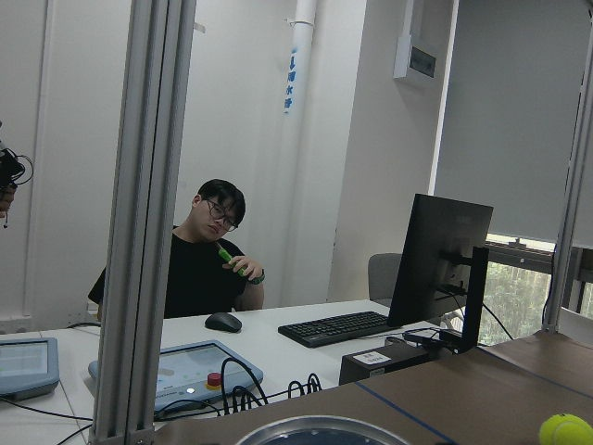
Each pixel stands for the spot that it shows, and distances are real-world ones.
> Straight-line distance, pixel (198, 359) to pixel (360, 261)?
approx. 1.72 meters
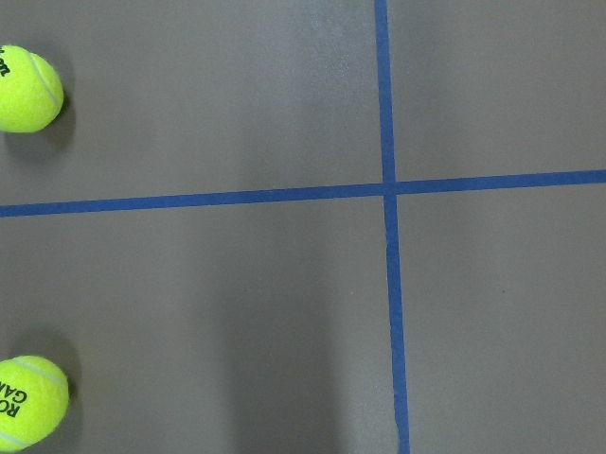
> Straight-line distance, pixel (411, 130) to pixel (347, 291)?
approx. 0.14 meters
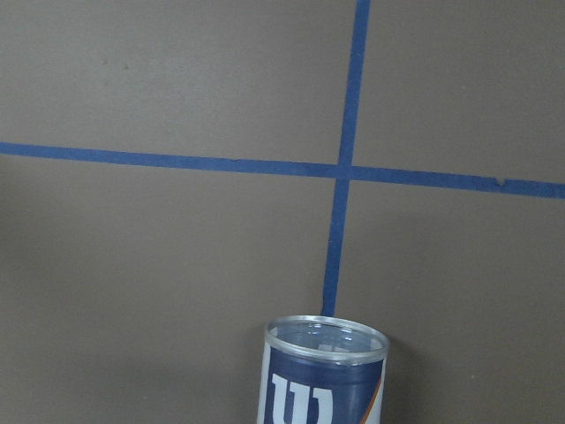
> Straight-line distance, pixel (41, 161) to pixel (483, 49)?
approx. 0.36 meters
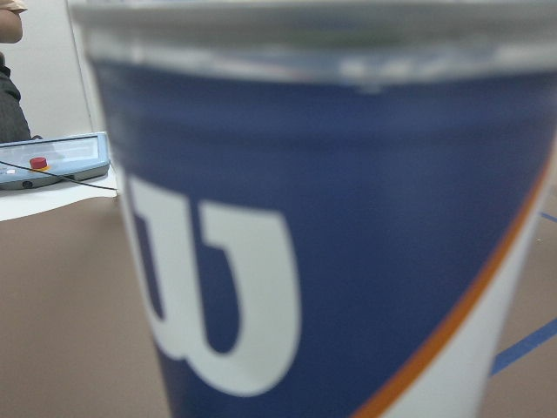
> Straight-line distance, pixel (95, 142) to pixel (5, 132)?
approx. 0.36 meters
